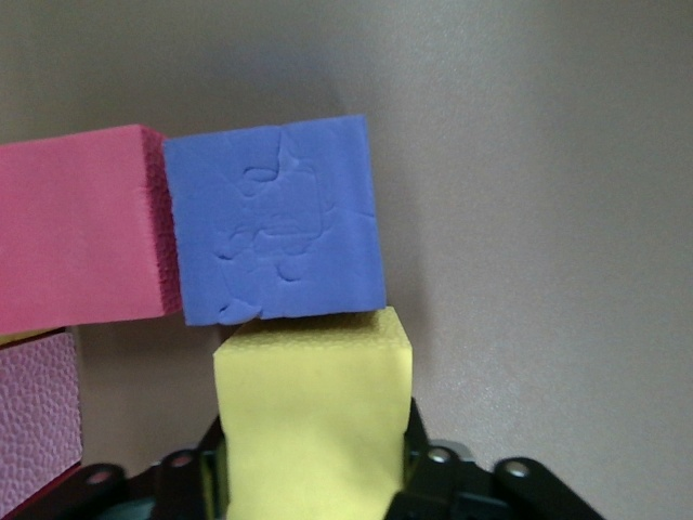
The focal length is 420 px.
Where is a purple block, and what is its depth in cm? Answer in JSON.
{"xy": [37, 416], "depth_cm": 17.1}
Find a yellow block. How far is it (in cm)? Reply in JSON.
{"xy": [313, 423], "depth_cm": 12.7}
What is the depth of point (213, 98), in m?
0.187
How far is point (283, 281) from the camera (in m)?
0.128
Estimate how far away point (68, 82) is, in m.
0.191
